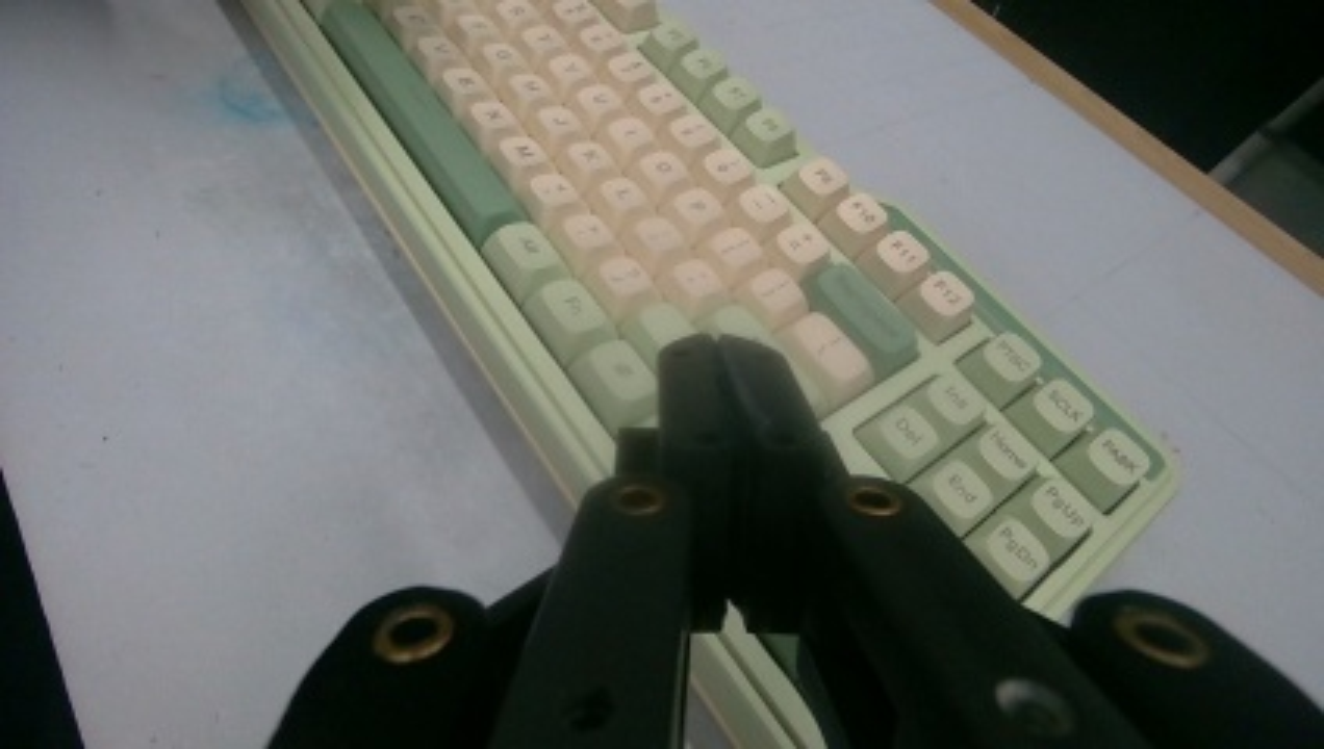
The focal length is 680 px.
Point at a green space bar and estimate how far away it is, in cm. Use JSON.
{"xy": [448, 157], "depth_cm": 20.4}
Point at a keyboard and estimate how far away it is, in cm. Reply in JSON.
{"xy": [619, 210], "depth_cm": 20.4}
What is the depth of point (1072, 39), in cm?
155.9
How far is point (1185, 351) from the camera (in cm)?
28.7
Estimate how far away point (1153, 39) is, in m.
1.41
